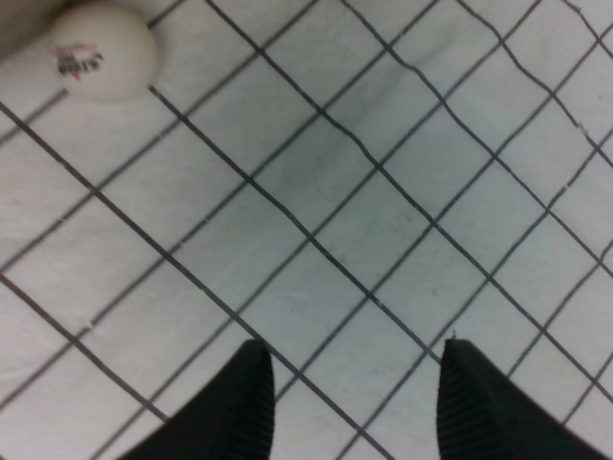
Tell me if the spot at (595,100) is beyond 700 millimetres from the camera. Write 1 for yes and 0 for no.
0
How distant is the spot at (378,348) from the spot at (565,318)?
99 millimetres
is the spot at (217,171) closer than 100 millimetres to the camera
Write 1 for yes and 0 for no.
0
